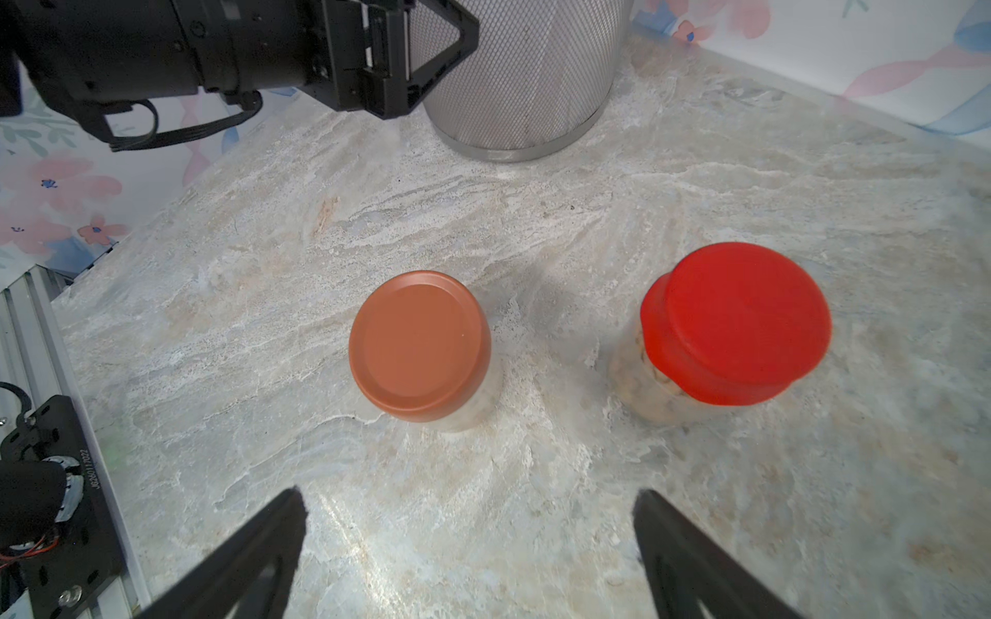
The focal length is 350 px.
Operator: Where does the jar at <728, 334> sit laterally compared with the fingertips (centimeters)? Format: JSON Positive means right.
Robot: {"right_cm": 11.2}
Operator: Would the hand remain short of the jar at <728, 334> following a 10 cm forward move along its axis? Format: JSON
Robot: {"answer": false}
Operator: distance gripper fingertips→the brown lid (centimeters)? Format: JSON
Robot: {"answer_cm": 11.4}
